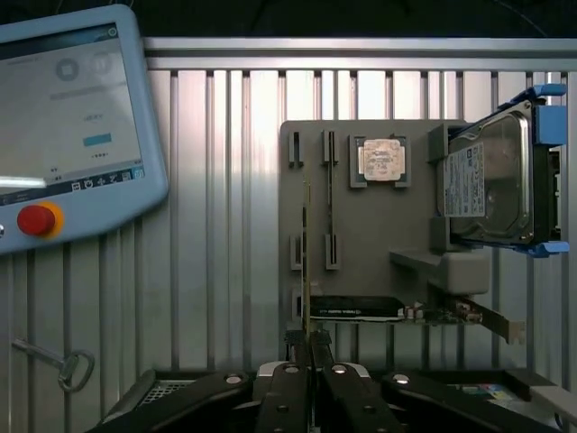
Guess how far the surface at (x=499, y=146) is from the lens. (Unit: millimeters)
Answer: 269 mm
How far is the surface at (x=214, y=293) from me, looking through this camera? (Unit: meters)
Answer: 0.389 m
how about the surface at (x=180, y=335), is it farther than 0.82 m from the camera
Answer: No
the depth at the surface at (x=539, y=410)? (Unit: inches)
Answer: 12.8 in
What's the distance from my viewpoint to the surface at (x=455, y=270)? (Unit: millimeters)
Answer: 249 mm
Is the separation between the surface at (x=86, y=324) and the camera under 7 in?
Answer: No
